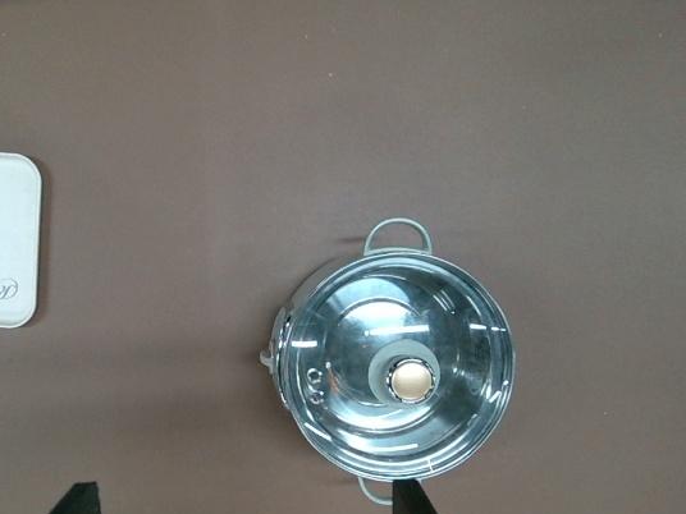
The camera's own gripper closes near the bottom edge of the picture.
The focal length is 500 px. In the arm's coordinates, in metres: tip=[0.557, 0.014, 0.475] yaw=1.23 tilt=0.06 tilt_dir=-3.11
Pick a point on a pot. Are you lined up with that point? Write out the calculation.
Pot: at (388, 357)
Where the gripper would land: (274, 342)
Gap right in the image: about 0.109 m
Gap up in the image: about -0.005 m
Image right, in the arm's axes = (cos(yaw), sin(yaw)) = (cos(1.23), sin(1.23)) = (0.334, 0.942)
Image up, in the arm's axes = (-sin(yaw), cos(yaw)) = (-0.942, 0.334)
Move = gap right * image right + gap up * image up = 0.109 * (0.334, 0.942) + (-0.005) * (-0.942, 0.334) = (0.041, 0.101) m
New position = tip + move = (0.557, 0.014) + (0.041, 0.101) = (0.598, 0.115) m
Distance to move = sqrt(0.041^2 + 0.101^2) = 0.109 m
Lined up (within 0.02 m)? 0.109 >= 0.02, so no
